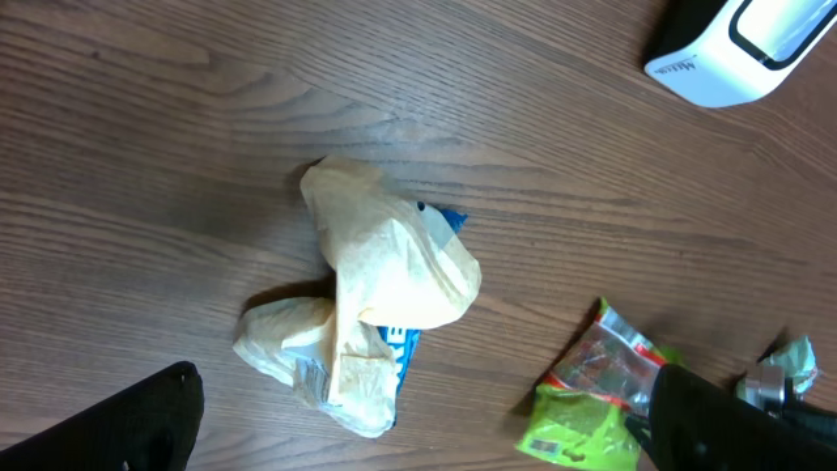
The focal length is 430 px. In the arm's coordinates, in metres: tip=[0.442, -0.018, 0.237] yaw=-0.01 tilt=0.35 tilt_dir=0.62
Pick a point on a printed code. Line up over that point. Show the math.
Printed code: pixel (547, 446)
Spot straight below the gripper: (333, 217)
Gap right in the picture ≈ 0.194 m
Gap up in the picture ≈ -0.240 m
Picture right, in the arm's axes = (cos(yaw), sin(yaw)) = (cos(-0.01), sin(-0.01)) = (1.000, -0.010)
Picture up, in the arm's axes = (-sin(yaw), cos(yaw)) = (0.010, 1.000)
Move = gap right × picture right + gap up × picture up = 0.194 × (1.000, -0.010) + (-0.240) × (0.010, 1.000) = (0.192, -0.242) m
Target = tip + move = (0.442, -0.018) + (0.192, -0.242) = (0.634, -0.260) m
Distance to move = √(0.192² + (-0.242)²) = 0.309 m
Lined up before the move (within 0.02 m)? 0.309 ≥ 0.02, so no
